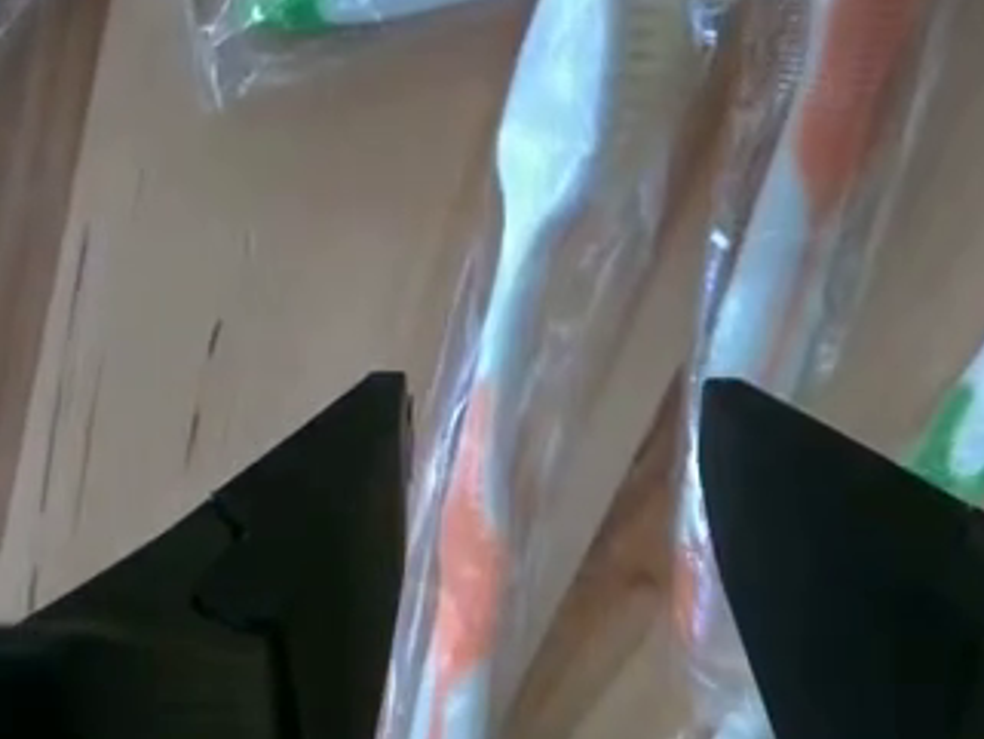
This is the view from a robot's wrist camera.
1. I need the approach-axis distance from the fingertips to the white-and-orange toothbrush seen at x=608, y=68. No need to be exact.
The white-and-orange toothbrush seen at x=608, y=68: 0.02m.
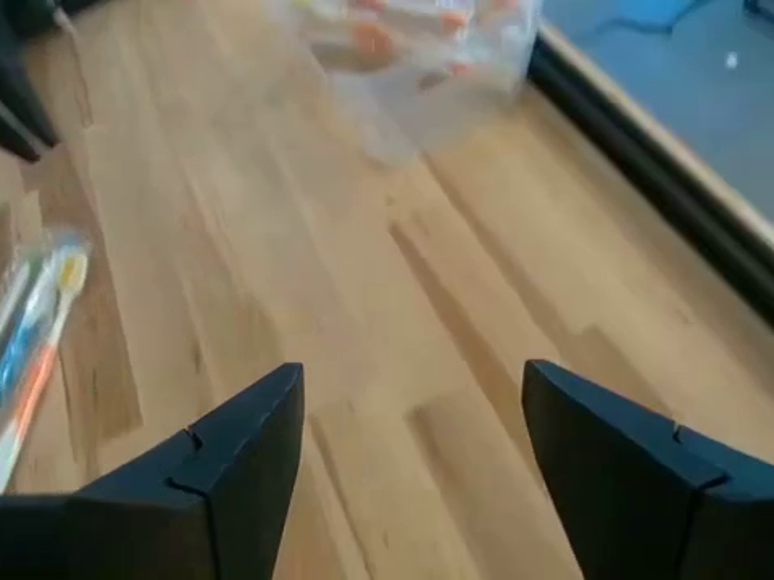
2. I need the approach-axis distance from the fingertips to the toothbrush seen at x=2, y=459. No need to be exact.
The toothbrush seen at x=2, y=459: 0.15m.
